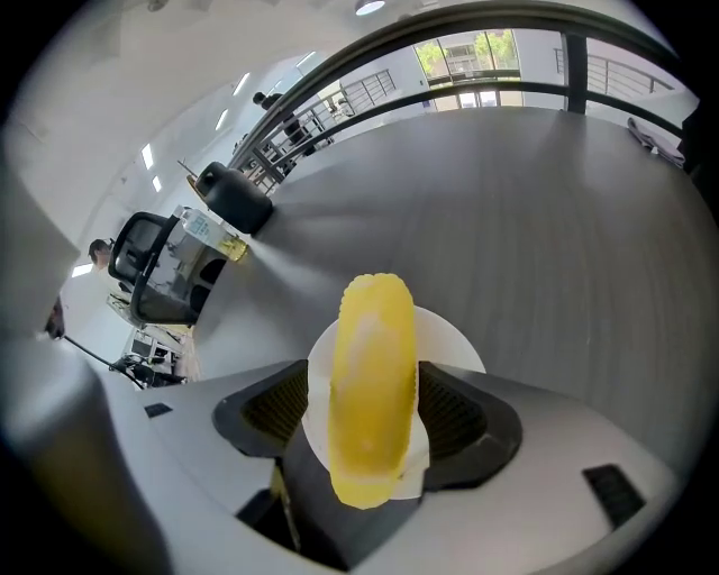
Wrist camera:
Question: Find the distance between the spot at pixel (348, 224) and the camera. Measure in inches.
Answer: The spot at pixel (348, 224) is at a depth of 8.7 in.

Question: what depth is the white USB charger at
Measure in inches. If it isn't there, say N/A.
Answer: N/A

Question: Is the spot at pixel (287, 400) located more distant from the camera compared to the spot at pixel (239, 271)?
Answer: no

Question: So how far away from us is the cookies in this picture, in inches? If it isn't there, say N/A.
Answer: N/A

